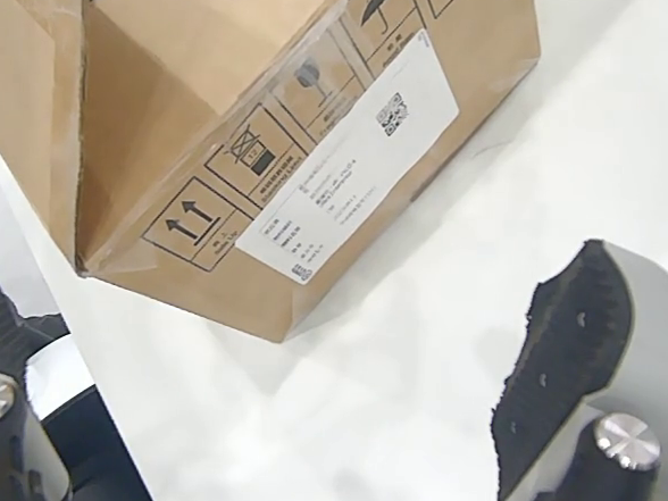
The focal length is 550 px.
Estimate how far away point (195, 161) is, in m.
0.22
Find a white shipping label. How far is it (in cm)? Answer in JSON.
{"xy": [352, 168], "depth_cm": 27.3}
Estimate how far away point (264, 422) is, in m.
0.33
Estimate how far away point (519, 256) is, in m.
0.29
